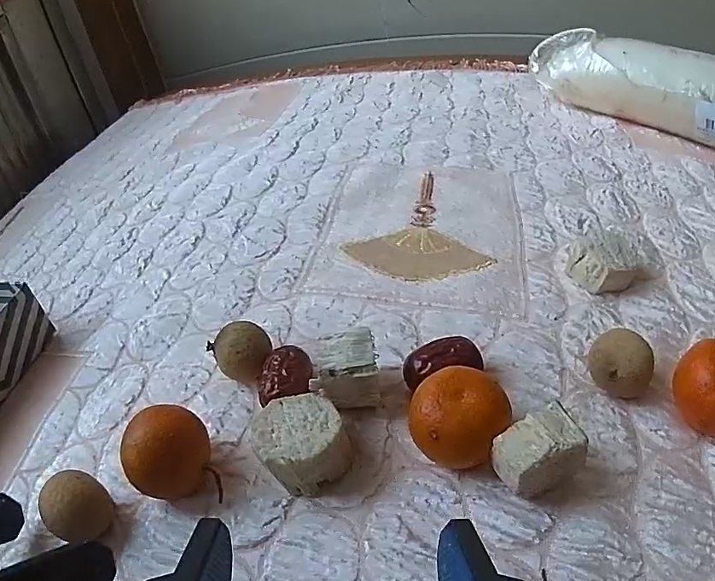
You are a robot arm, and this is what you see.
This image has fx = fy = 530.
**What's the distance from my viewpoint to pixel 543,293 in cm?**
22.1

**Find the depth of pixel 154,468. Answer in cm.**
15.2

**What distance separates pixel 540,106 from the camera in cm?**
39.5

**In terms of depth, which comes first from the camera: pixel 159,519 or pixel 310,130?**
pixel 159,519

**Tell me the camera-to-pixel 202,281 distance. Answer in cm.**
26.7

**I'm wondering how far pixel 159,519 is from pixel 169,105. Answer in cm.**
54.4

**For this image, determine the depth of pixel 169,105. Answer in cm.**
58.1

